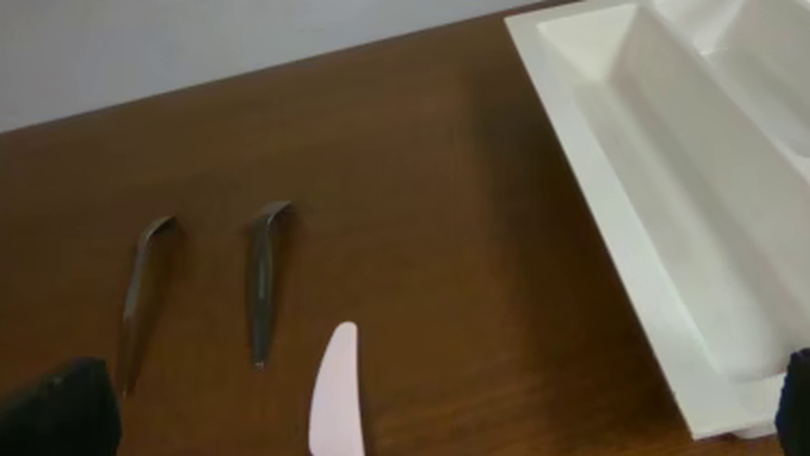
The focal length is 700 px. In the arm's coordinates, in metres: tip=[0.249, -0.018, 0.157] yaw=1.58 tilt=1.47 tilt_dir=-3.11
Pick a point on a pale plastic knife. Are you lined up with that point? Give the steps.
Pale plastic knife: at (333, 424)
Going straight down, the gripper lands: below the picture
Error right in the picture ≈ -0.081 m
Error up in the picture ≈ 0.121 m
Picture right, in the arm's axes = (cos(yaw), sin(yaw)) = (cos(1.58), sin(1.58)) = (-0.009, 1.000)
Picture up, in the arm's axes = (-sin(yaw), cos(yaw)) = (-1.000, -0.009)
Move = error right × picture right + error up × picture up = -0.081 × (-0.009, 1.000) + 0.121 × (-1.000, -0.009) = (-0.120, -0.082) m
New position = tip + move = (0.249, -0.018) + (-0.120, -0.082) = (0.129, -0.100) m
Length of the move = √((-0.120)² + (-0.082)²) = 0.145 m
Lined up (within 0.02 m)? 0.145 ≥ 0.02, so no
